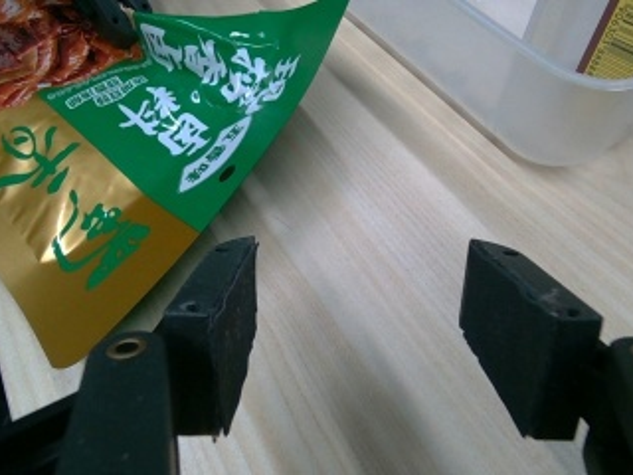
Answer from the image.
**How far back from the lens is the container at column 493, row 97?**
164 millimeters

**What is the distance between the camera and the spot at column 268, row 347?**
146 millimeters

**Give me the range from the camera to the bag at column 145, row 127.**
185 millimeters

